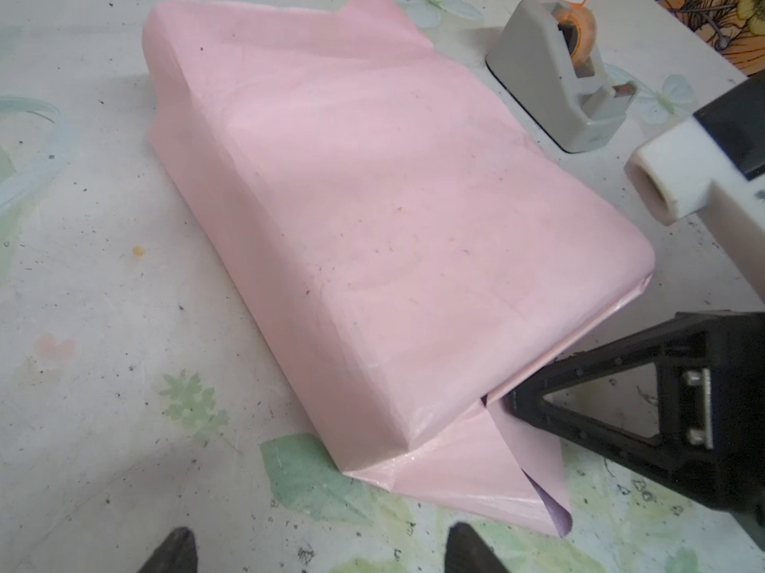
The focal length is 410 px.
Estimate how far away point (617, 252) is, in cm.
16.1
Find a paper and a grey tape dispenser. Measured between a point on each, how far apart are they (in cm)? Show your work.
Paper: pixel (385, 215), depth ≈ 15.1 cm
Grey tape dispenser: pixel (559, 70), depth ≈ 31.4 cm
Offset across the image ≈ 21.0 cm
Depth offset = 31.4 − 15.1 = 16.3 cm
Distance = √(offset across the image² + depth offset²) = √(21.0² + 16.3²) = 26.6 cm
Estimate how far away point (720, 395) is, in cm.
14.8
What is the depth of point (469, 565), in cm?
8.2
